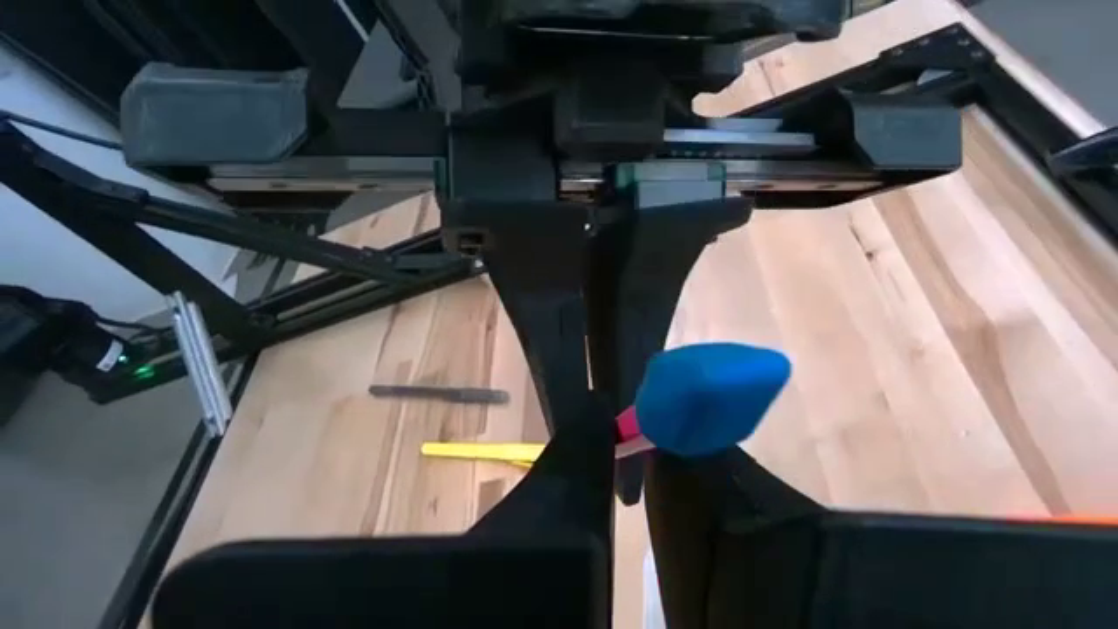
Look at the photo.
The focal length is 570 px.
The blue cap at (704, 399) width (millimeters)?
18 mm
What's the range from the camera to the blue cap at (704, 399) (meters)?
0.070 m
